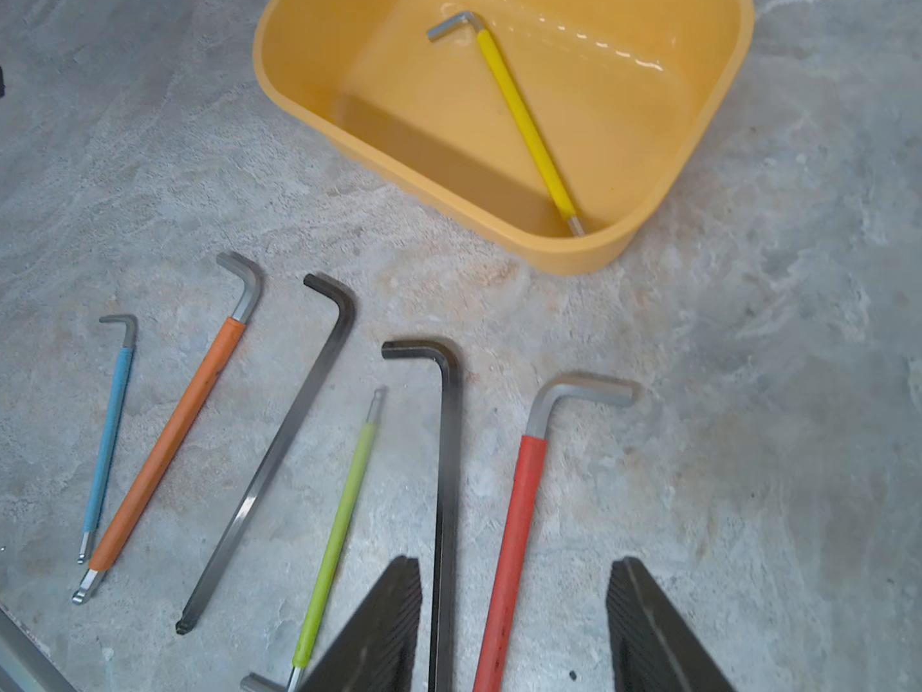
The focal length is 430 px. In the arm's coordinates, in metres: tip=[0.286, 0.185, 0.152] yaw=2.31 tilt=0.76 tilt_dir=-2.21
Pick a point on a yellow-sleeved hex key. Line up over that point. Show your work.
Yellow-sleeved hex key: pixel (522, 120)
Spot straight below the gripper: (565, 504)
Gap right in the image ≈ -0.020 m
Gap up in the image ≈ 0.212 m
Image right, in the arm's axes = (cos(yaw), sin(yaw)) = (cos(2.31), sin(2.31)) = (-0.674, 0.739)
Image up, in the arm's axes = (-sin(yaw), cos(yaw)) = (-0.739, -0.674)
Move = gap right × image right + gap up × image up = -0.020 × (-0.674, 0.739) + 0.212 × (-0.739, -0.674) = (-0.143, -0.158) m
Target = tip + move = (0.286, 0.185) + (-0.143, -0.158) = (0.143, 0.027) m
Length of the move = √((-0.143)² + (-0.158)²) = 0.213 m
Already lined up (within 0.02 m)? 0.213 ≥ 0.02, so no
